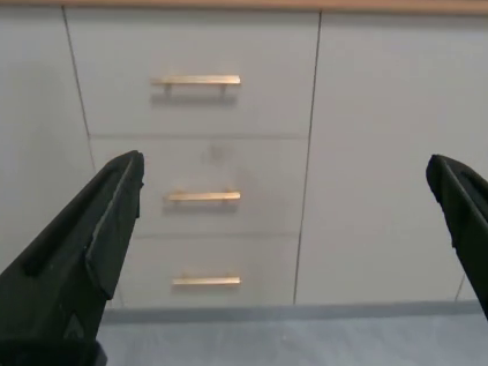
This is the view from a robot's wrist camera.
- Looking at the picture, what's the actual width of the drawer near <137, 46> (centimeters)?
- 21.1cm
